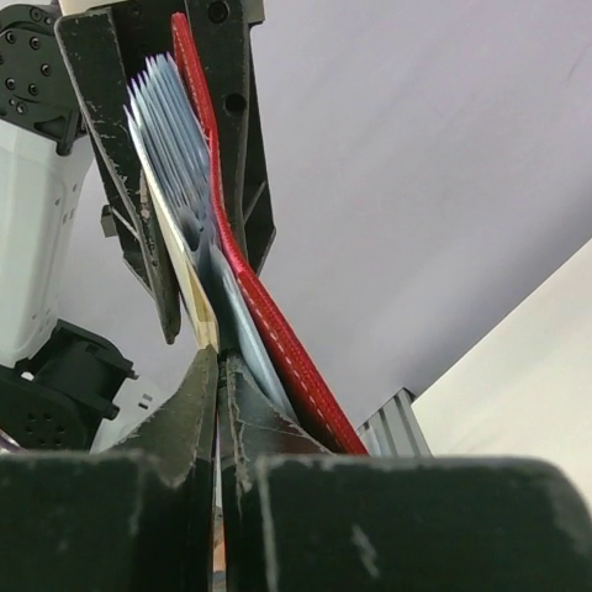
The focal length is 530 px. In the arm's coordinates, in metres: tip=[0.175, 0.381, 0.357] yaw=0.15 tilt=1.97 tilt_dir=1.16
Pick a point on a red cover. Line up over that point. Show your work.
Red cover: at (323, 419)
Spot straight below the gripper: right of the image
Gap right in the image ~ 0.010 m, after correcting for the viewing angle (in raw pixels, the point is left of the landing spot)
Gap up in the image ~ -0.025 m
Image right, in the arm's axes = (cos(yaw), sin(yaw)) = (cos(0.15), sin(0.15)) = (0.989, 0.149)
Image up, in the arm's axes = (-sin(yaw), cos(yaw)) = (-0.149, 0.989)
Move = gap right * image right + gap up * image up = 0.010 * (0.989, 0.149) + (-0.025) * (-0.149, 0.989) = (0.014, -0.023) m
New position = tip + move = (0.175, 0.381) + (0.014, -0.023) = (0.189, 0.358) m
Distance to move = sqrt(0.014**2 + (-0.023)**2) = 0.027 m
Lined up before moving (within 0.02 m)? 0.027 >= 0.02, so no
